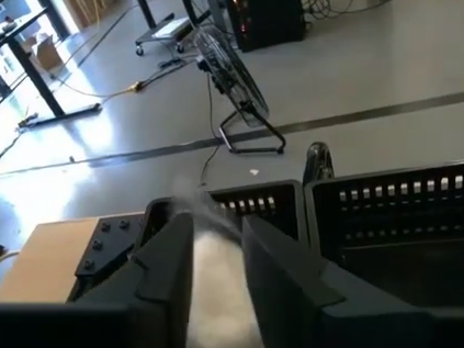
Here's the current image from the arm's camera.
Query: Would a move to the left bring the gripper in line with the black basket at 422,228? Return a boolean.
Result: False
Query: What forward advance puts the fingertips level with the black basket at 422,228, in centimetres? Reply in plain English.
Result: 10.4 cm along the approach axis.
